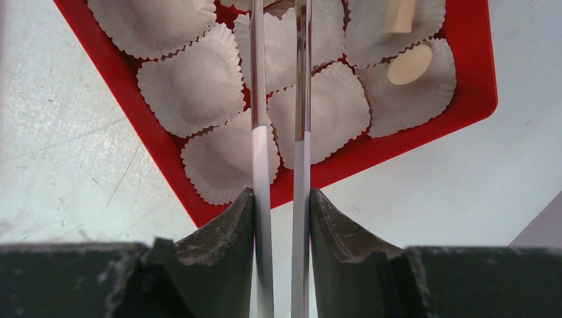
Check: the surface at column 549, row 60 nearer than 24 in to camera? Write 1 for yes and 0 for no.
1
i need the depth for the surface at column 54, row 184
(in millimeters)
258 mm
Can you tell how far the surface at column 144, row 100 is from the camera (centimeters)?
22 cm
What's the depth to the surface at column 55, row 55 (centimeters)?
22 cm
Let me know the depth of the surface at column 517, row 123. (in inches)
12 in
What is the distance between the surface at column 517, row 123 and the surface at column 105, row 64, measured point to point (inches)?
15 in
